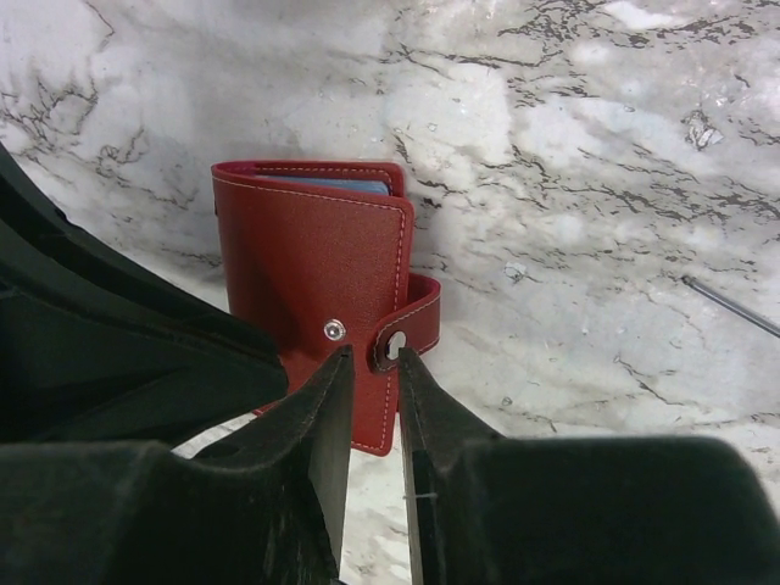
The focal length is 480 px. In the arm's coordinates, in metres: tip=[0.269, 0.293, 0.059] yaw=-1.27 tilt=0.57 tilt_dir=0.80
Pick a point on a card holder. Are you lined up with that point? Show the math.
Card holder: at (315, 234)
Spot straight below the gripper: (375, 357)
Offset right in the image ~ -0.028 m
Offset up in the image ~ 0.033 m
Image right, in the arm's axes = (cos(yaw), sin(yaw)) = (cos(-1.27), sin(-1.27)) = (0.296, -0.955)
Image up, in the arm's axes = (-sin(yaw), cos(yaw)) = (0.955, 0.296)
Move = offset right * image right + offset up * image up = -0.028 * (0.296, -0.955) + 0.033 * (0.955, 0.296) = (0.023, 0.037) m
New position = tip + move = (0.269, 0.293) + (0.023, 0.037) = (0.292, 0.330) m
Distance to move = sqrt(0.023**2 + 0.037**2) = 0.044 m
Lined up (within 0.02 m)? 0.044 >= 0.02, so no
